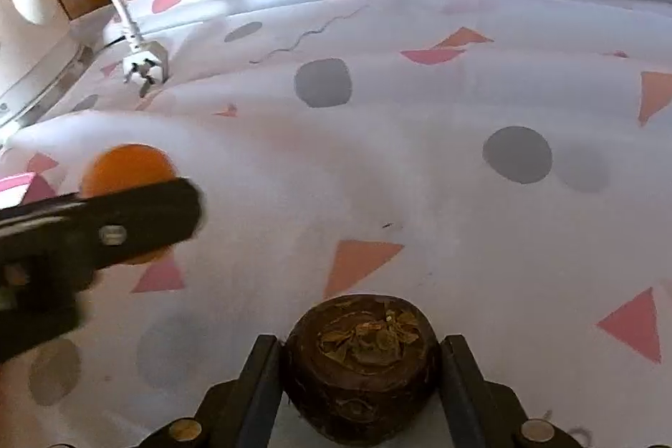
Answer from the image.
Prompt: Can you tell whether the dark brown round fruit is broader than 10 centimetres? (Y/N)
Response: N

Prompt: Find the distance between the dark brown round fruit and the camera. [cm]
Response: The dark brown round fruit sits about 10.7 centimetres away.

